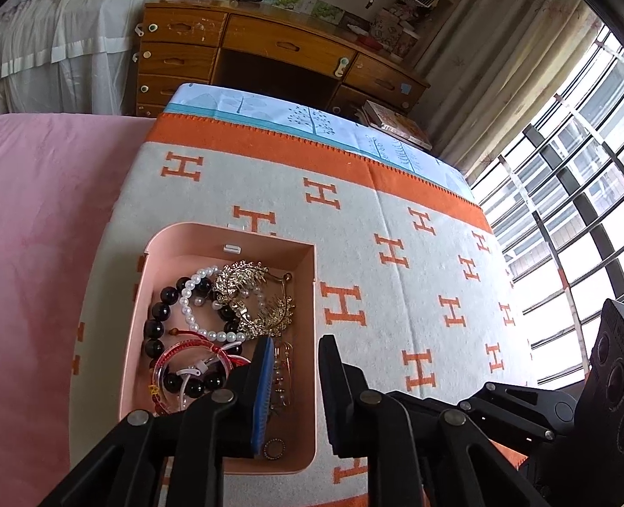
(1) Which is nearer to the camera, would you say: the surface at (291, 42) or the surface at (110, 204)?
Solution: surface at (110, 204)
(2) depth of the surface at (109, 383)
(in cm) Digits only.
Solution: 15.1
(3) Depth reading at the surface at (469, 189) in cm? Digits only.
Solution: 59.5
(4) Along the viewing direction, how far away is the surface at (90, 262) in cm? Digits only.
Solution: 29.7
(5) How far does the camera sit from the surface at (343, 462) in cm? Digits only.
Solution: 18.7
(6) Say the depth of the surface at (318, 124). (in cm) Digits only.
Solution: 44.9
